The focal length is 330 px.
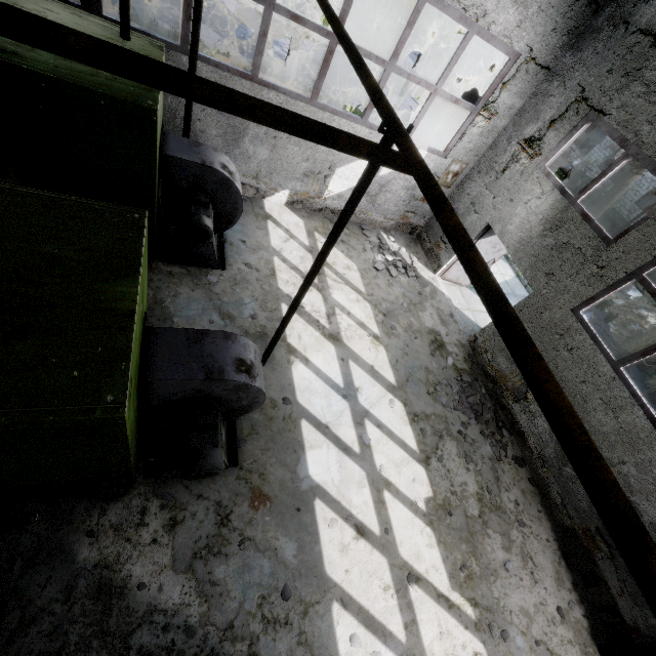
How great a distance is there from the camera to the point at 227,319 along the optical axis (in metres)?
6.40

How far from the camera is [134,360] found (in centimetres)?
266

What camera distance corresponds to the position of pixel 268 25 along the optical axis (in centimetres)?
596

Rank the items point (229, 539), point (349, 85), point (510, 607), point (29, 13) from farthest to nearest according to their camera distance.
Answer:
point (349, 85) > point (510, 607) > point (229, 539) > point (29, 13)

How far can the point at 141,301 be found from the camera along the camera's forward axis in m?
3.15

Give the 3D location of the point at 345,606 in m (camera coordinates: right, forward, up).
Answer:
(0.25, 4.64, -3.93)

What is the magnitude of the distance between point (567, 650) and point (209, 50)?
19972 millimetres

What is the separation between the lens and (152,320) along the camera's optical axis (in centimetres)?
576

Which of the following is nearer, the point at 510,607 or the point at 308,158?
the point at 510,607

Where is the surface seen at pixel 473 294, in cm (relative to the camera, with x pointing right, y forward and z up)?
(488, 1103, 112)

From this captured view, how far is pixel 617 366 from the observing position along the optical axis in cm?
625

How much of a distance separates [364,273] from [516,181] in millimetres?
4369

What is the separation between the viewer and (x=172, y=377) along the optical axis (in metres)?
3.45

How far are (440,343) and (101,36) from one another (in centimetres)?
863

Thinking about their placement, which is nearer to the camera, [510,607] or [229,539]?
[229,539]

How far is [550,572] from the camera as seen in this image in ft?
20.7

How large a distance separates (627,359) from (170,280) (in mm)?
8770

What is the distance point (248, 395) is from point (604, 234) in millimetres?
7457

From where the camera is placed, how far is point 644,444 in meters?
5.82

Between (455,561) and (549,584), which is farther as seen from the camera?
(549,584)

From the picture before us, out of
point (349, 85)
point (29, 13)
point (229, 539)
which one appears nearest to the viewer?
point (29, 13)

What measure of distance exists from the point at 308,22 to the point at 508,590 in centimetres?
1085

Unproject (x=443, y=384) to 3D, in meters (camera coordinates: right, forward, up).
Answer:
(2.78, 7.91, -1.37)
